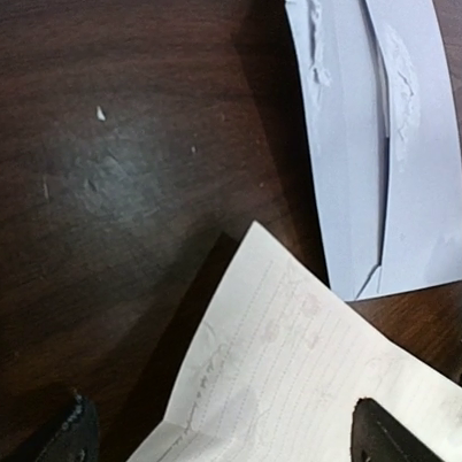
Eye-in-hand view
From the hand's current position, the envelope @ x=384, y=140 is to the right.
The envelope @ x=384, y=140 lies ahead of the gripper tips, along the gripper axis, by 4.6 in.
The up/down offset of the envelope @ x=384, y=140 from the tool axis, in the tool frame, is 1.9 in up.
